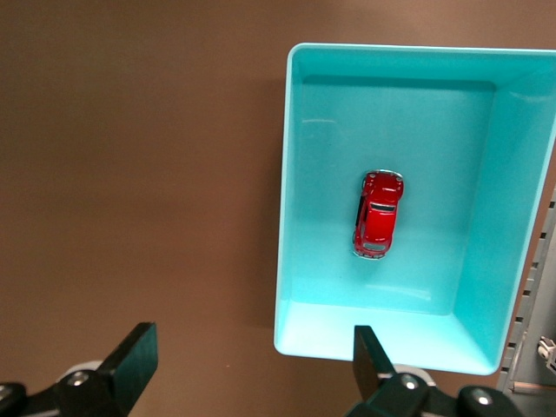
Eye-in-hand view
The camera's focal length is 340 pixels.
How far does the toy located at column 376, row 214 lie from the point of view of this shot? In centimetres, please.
35.6

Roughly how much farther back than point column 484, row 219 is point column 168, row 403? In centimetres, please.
12.6

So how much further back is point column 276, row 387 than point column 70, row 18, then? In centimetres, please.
8.2

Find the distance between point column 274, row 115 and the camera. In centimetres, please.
38.8

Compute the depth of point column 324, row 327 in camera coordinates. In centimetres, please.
38.9

